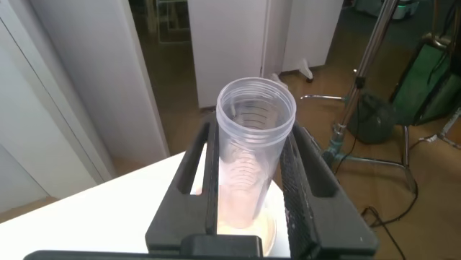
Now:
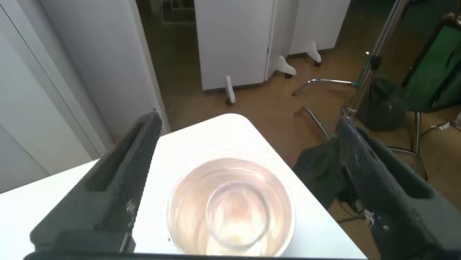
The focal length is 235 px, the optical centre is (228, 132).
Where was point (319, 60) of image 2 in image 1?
[311, 77]
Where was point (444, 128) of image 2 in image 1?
[431, 140]
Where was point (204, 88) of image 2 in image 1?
[200, 106]
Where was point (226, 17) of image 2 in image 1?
[220, 40]
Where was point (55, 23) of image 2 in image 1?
[59, 50]
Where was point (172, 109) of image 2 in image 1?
[169, 126]
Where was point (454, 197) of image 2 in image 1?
[444, 208]
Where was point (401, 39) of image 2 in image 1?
[388, 56]
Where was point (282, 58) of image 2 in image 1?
[275, 75]
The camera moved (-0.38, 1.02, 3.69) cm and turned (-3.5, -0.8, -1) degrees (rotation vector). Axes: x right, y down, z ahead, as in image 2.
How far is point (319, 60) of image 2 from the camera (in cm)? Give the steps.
Match in image 1: (311, 77)
Lens distortion: small
Without the rotation = (311, 77) rotated by (3.5, 0.8, 1) degrees = (317, 63)
Parallax in y = 63 - 60 = 3 px, too small to triangulate
Depth ≈ 164.2 cm
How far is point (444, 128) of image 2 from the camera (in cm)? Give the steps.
Match in image 1: (431, 140)
Lens distortion: small
Without the rotation = (431, 140) rotated by (3.5, 0.8, 1) degrees = (437, 129)
Parallax in x = 437 - 444 = -7 px, too small to triangulate
Depth ≈ 127.1 cm
